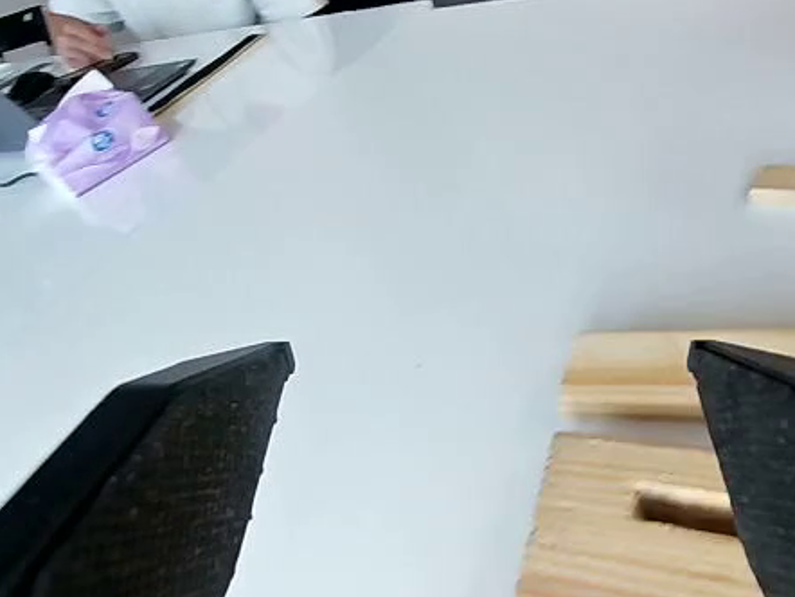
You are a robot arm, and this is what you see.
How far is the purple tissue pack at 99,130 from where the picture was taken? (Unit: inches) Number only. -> 22.1
